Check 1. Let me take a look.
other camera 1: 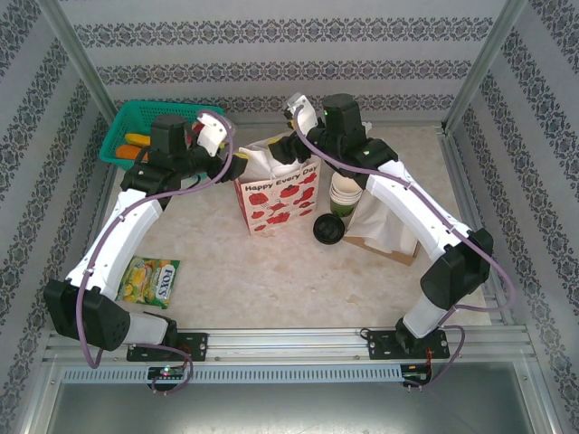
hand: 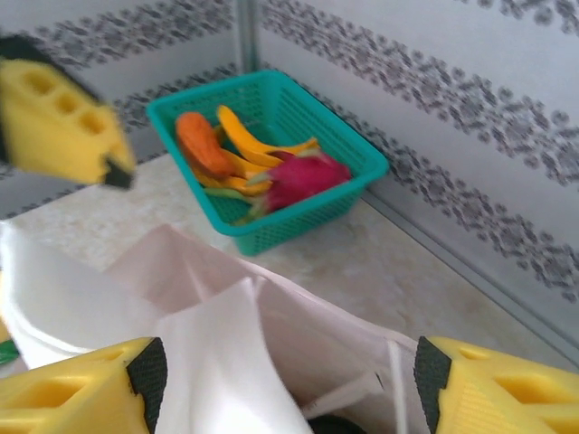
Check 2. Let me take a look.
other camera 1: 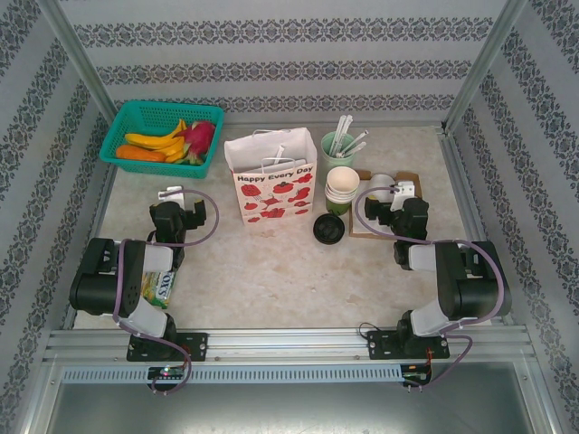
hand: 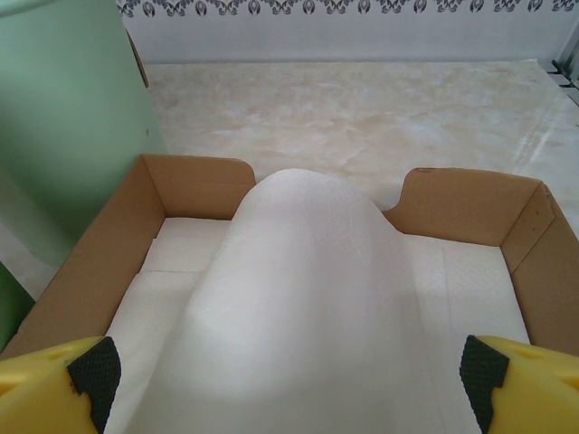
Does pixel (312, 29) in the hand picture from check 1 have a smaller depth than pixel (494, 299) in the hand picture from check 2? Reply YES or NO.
NO
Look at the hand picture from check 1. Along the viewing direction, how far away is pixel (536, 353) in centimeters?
42.8 centimetres
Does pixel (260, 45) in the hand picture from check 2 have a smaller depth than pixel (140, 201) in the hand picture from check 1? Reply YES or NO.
YES
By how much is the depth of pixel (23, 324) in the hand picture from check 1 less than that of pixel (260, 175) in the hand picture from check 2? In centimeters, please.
13.8 centimetres
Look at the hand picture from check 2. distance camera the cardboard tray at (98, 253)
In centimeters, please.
17.0 centimetres
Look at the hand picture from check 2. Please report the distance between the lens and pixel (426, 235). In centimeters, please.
21.7 centimetres
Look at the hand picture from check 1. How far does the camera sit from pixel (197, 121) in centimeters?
60.0 centimetres
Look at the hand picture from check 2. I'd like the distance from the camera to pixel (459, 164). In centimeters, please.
26.4 centimetres
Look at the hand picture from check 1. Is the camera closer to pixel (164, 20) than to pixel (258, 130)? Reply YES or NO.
YES
